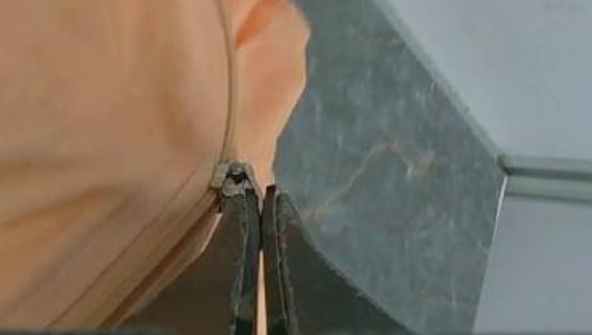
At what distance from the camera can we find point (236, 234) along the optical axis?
0.117m

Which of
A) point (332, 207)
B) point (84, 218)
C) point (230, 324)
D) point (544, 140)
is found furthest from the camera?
point (544, 140)

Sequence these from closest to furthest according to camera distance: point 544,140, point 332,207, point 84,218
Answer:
point 84,218 < point 332,207 < point 544,140

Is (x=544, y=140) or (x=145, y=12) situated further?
(x=544, y=140)

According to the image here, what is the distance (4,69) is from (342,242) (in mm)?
223

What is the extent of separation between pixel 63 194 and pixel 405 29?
0.877ft

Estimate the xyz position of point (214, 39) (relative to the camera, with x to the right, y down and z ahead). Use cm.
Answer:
(-2.7, -4.3, 22.8)

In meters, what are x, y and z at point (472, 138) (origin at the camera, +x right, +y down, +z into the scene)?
(0.128, -0.022, 0.509)

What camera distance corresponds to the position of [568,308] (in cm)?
53.6

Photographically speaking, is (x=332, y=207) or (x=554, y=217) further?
(x=554, y=217)

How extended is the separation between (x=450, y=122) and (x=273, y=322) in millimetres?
408

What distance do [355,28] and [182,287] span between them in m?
0.299

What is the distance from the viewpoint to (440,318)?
0.484 m

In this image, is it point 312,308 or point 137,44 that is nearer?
point 312,308

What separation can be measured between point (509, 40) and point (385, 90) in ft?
0.304

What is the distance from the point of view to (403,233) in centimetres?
43.0

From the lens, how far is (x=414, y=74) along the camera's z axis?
1.410 feet

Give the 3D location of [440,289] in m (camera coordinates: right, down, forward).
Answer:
(0.098, 0.082, 0.480)

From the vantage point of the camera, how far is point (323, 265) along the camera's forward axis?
104 mm

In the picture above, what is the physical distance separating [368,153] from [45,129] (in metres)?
0.222

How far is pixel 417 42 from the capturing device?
1.412 ft

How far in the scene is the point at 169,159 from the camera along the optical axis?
0.730ft

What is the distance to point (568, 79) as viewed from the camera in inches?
17.90
